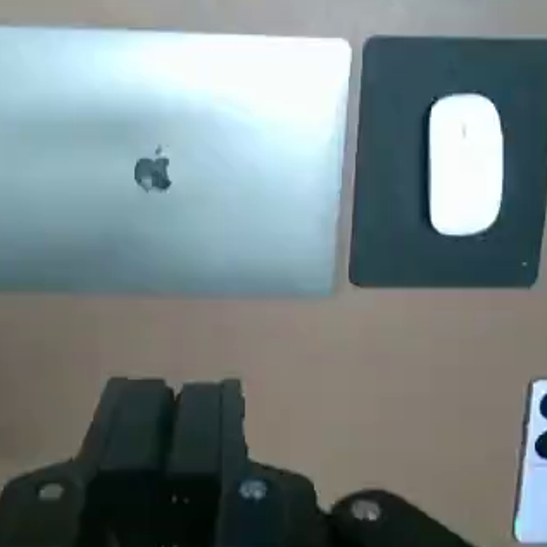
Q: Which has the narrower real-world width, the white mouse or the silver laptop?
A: white mouse
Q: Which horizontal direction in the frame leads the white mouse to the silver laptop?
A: left
